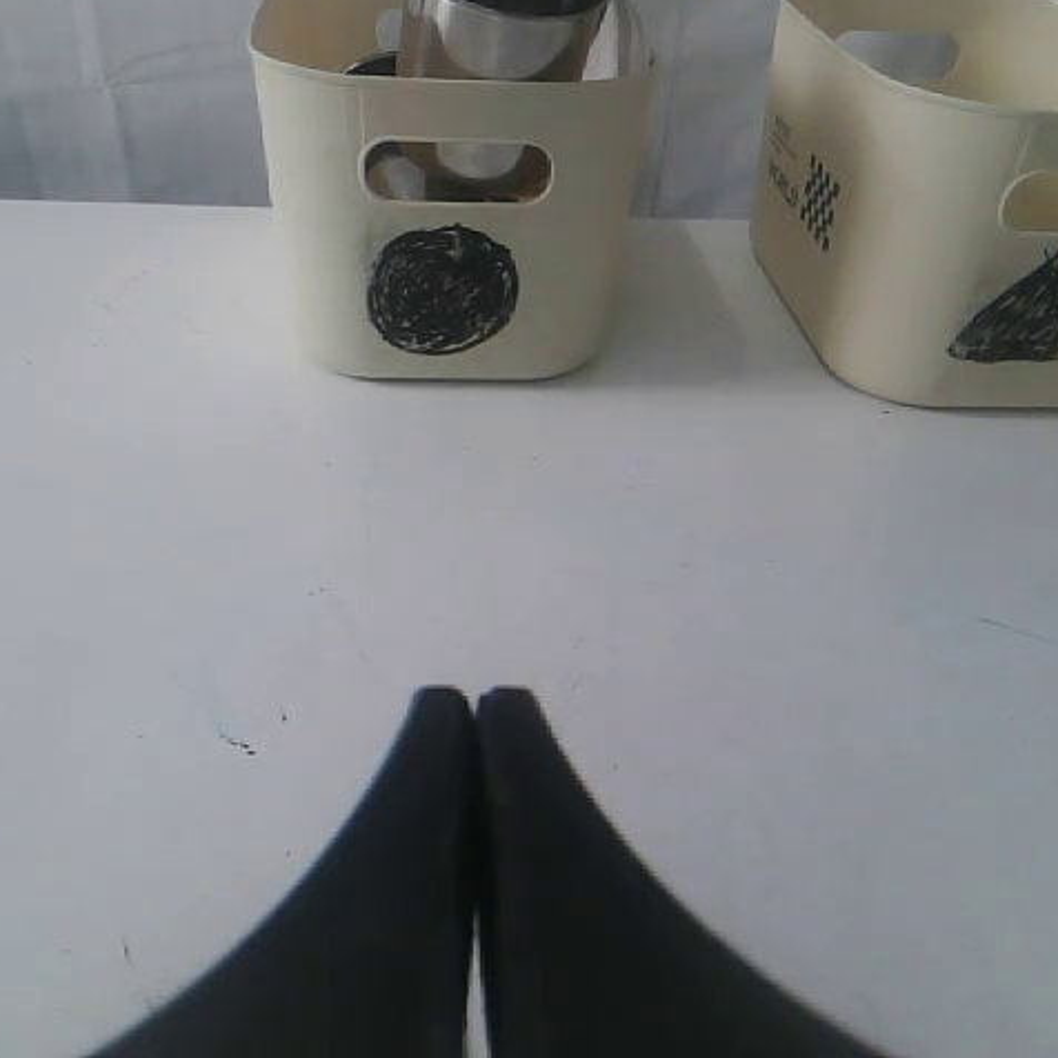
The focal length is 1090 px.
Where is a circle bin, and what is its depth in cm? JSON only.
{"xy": [443, 287], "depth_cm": 48.3}
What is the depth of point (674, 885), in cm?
29.8
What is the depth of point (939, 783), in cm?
33.3
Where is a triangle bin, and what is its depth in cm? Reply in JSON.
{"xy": [1032, 316], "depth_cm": 47.9}
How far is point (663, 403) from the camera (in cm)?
51.4
